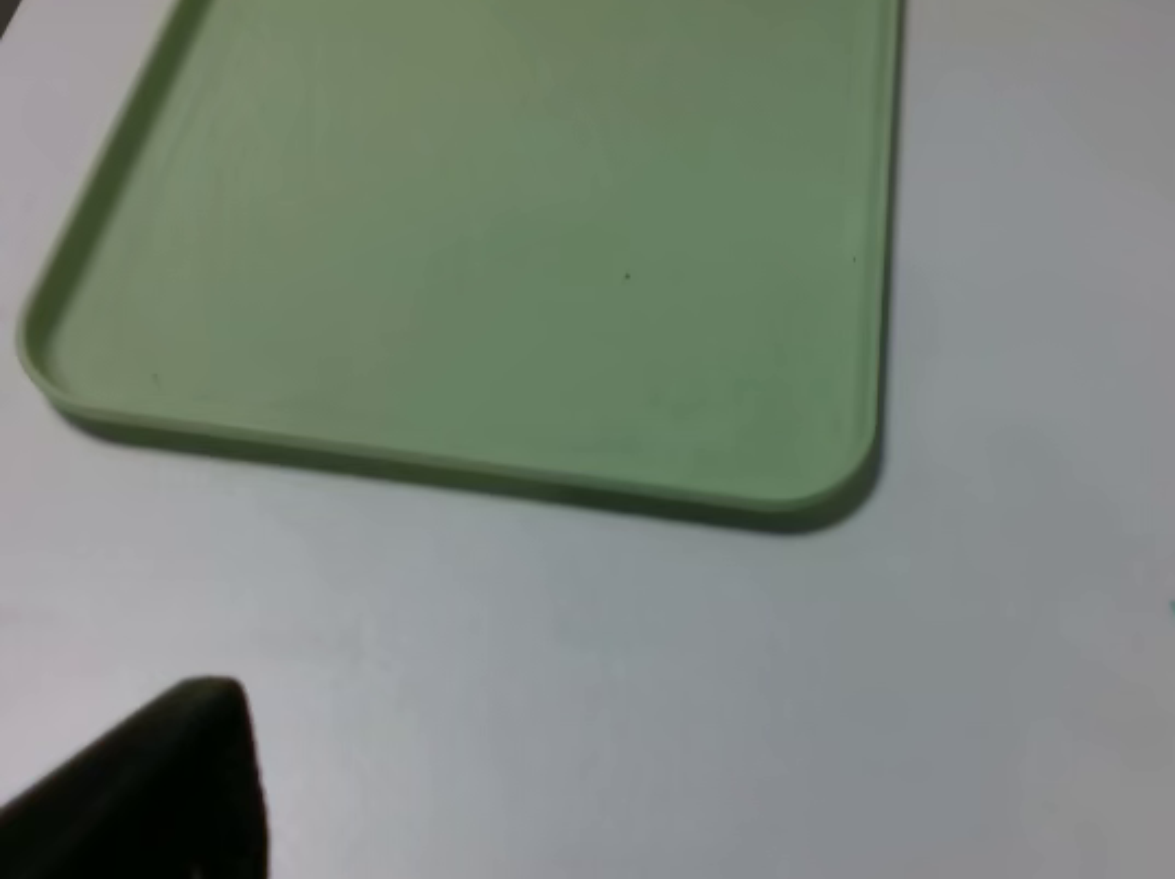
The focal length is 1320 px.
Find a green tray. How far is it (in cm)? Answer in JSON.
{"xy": [497, 195], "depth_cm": 45.1}
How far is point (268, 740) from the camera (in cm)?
34.9
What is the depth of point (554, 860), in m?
0.338
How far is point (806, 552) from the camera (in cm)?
39.0
